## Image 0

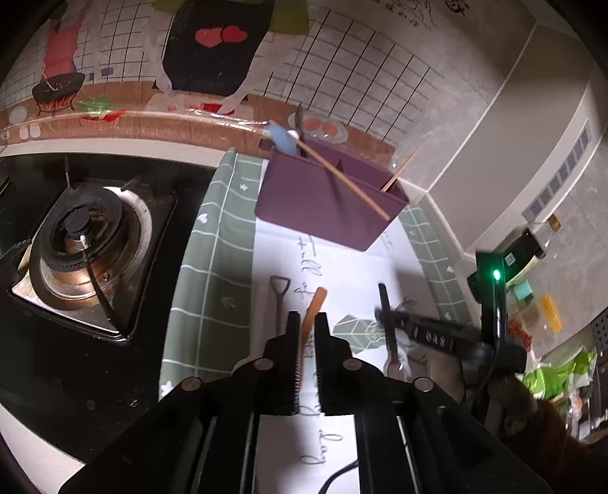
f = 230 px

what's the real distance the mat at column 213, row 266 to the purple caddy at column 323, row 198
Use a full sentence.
The estimated distance from the purple caddy at column 323, row 198 to the mat at column 213, row 266 is 15.1 centimetres.
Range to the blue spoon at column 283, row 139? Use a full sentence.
Judging by eye, the blue spoon at column 283, row 139 is 23.4 centimetres from the camera.
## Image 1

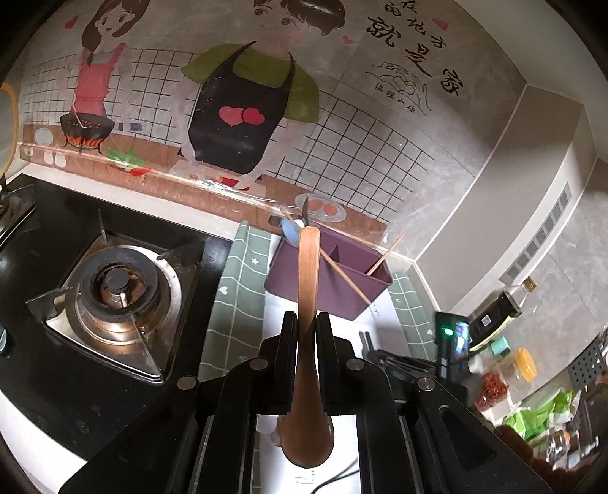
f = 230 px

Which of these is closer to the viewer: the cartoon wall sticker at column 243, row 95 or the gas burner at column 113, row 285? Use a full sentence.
Depth-wise, of the cartoon wall sticker at column 243, row 95 and the gas burner at column 113, row 285, the nearer is the gas burner.
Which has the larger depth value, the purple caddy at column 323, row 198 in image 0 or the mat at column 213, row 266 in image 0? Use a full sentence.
Between the purple caddy at column 323, row 198 in image 0 and the mat at column 213, row 266 in image 0, the greater distance from the camera belongs to the purple caddy.
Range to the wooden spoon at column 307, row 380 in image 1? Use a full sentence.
From the lens, the wooden spoon at column 307, row 380 in image 1 is about 11.2 centimetres away.
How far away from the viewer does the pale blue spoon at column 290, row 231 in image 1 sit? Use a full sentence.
The pale blue spoon at column 290, row 231 in image 1 lies at roughly 31.9 centimetres from the camera.
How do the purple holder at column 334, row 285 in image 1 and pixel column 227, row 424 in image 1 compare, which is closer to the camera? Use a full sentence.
Of the purple holder at column 334, row 285 in image 1 and pixel column 227, row 424 in image 1, the camera is closer to pixel column 227, row 424 in image 1.
